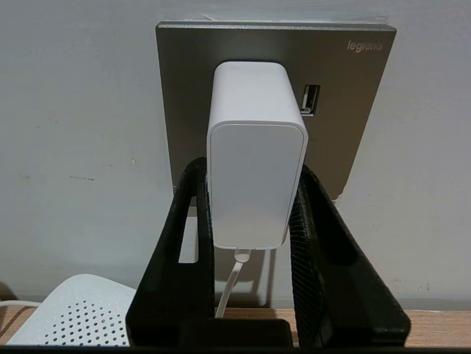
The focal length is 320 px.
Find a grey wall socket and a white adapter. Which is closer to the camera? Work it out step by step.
Grey wall socket: pixel (331, 54), depth ≈ 12.0 cm
White adapter: pixel (257, 132), depth ≈ 8.8 cm
Comparison: 8.8 < 12.0
Closer to the camera: white adapter
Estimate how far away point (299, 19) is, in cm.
12.5
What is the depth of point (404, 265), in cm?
22.2
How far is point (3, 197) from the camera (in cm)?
17.5
